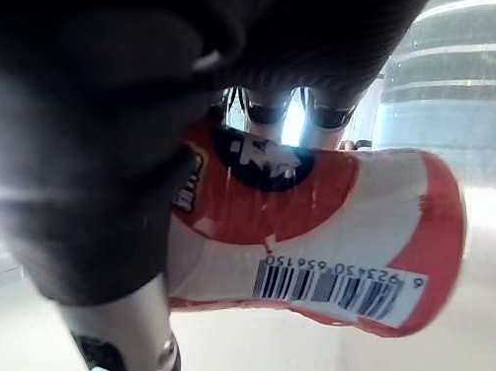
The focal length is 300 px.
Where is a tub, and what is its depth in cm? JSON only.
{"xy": [327, 246], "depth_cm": 8.8}
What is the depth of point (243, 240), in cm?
8.7
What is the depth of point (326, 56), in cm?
7.0
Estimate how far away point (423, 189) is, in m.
0.087
